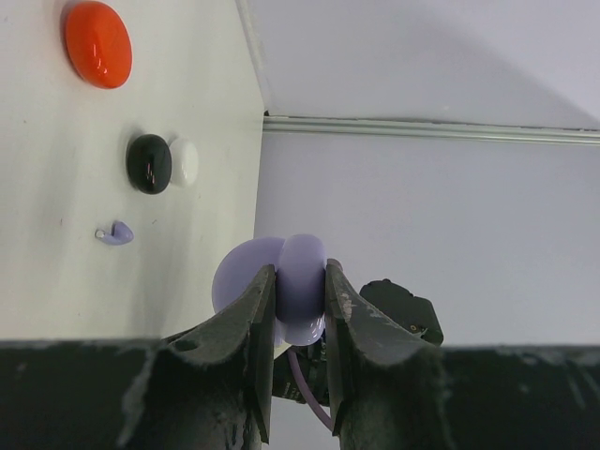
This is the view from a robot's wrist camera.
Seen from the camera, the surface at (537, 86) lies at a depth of 763 mm.
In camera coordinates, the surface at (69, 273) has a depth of 222 mm.
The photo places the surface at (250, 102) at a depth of 732 mm.
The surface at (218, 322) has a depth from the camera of 89 mm.
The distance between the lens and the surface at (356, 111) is 904 mm.
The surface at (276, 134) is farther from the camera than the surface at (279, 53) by 246 mm.
